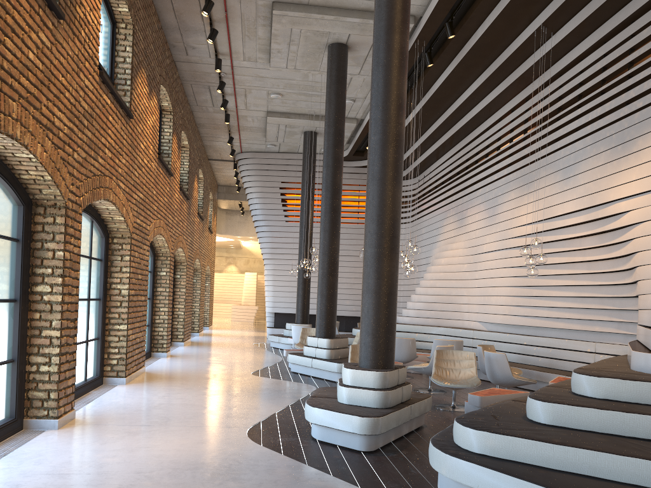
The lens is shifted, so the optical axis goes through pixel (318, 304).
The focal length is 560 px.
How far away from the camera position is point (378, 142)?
18.7 ft

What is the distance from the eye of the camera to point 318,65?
11.1 m

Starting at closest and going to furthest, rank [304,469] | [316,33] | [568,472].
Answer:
1. [568,472]
2. [304,469]
3. [316,33]

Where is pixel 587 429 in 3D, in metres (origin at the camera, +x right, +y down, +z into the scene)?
(1.85, 0.87, 3.88)

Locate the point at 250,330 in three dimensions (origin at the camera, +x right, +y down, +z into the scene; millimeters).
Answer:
(-2807, 1076, 23071)

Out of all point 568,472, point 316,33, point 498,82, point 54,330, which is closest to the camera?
point 568,472

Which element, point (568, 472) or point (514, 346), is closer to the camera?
point (568, 472)

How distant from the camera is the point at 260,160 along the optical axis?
1834cm

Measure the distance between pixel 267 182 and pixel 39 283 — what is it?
13.5 metres

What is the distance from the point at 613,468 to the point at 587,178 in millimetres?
5869

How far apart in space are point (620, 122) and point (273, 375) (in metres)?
6.60

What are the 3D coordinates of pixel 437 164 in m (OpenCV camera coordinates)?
(3.28, -3.87, 15.50)

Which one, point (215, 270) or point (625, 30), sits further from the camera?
point (215, 270)

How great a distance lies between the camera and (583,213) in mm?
8229

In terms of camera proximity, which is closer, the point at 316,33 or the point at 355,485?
the point at 355,485

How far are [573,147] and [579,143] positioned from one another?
0.57 feet

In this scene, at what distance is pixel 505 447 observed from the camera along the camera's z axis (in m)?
3.71

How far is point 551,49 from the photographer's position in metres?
8.48

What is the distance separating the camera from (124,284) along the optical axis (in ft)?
27.3

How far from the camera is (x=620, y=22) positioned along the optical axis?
24.3ft

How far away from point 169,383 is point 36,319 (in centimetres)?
335

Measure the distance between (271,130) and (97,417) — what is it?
36.8ft

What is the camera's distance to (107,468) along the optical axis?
4.36 meters
